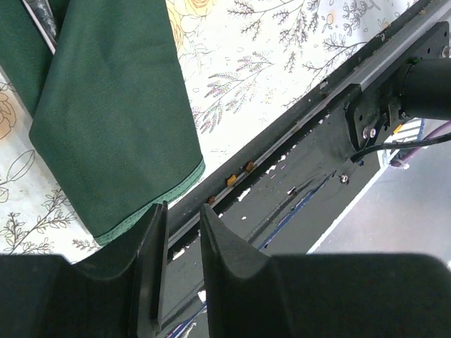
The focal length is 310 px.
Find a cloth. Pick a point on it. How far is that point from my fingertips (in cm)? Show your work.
Where the fingertips would meet: pixel (181, 207), depth ≈ 14.9 cm
Cloth: pixel (113, 135), depth ≈ 16.9 cm
Forward = object depth - fingertip depth = 16.9 - 14.9 = 2.0 cm
Right of the fingertips ≈ -3.7 cm
Down from the fingertips ≈ -3.6 cm
Total distance = √(forward² + right² + down²) = √(2.0² + (-3.7)² + (-3.6)²) = 5.5 cm
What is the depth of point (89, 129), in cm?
16.2
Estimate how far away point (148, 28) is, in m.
0.17
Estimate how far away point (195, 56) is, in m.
0.21
